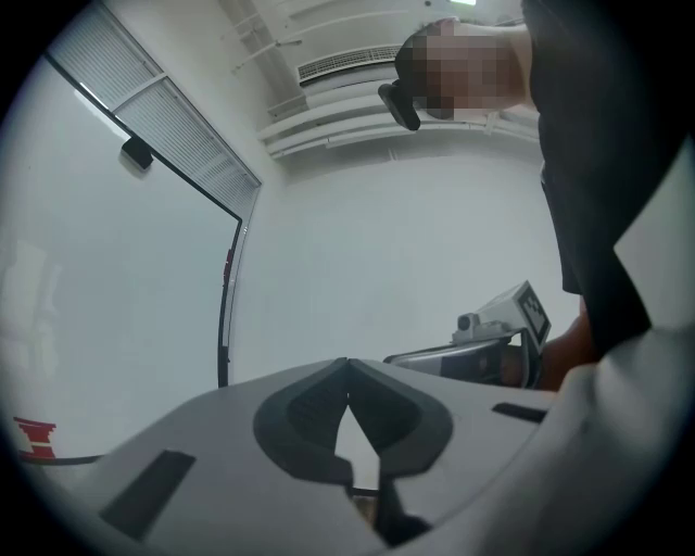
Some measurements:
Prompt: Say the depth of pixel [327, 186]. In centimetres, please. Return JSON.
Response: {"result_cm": 142.4}

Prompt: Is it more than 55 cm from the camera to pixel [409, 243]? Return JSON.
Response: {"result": true}

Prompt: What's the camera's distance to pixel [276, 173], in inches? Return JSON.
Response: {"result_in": 55.9}

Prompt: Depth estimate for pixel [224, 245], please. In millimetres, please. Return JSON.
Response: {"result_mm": 606}

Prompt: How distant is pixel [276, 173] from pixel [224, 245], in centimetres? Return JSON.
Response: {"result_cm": 124.5}

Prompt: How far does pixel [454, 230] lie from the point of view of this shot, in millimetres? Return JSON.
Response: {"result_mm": 1024}

